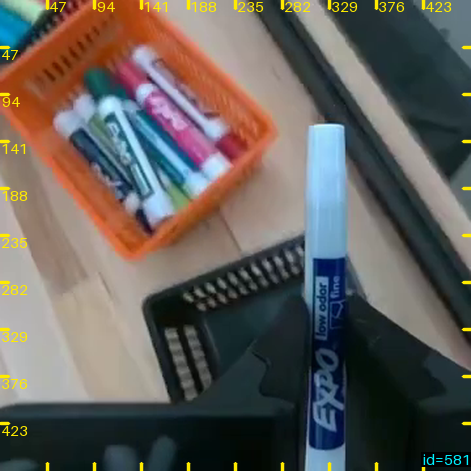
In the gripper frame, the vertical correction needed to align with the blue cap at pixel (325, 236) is 0.022 m up.
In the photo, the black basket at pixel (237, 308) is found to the left of the gripper.
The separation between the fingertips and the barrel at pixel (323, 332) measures 0.015 m.
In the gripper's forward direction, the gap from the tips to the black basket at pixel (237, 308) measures 0.140 m.
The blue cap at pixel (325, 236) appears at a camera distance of 0.096 m.
